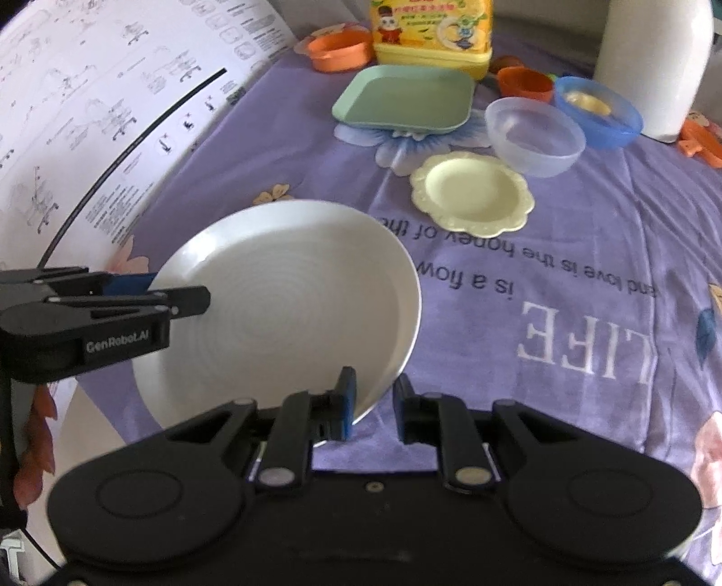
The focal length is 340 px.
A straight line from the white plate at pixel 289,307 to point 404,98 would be 28cm long.
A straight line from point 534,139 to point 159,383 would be 37cm long.
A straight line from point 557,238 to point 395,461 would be 20cm long.
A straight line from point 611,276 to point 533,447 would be 21cm long.
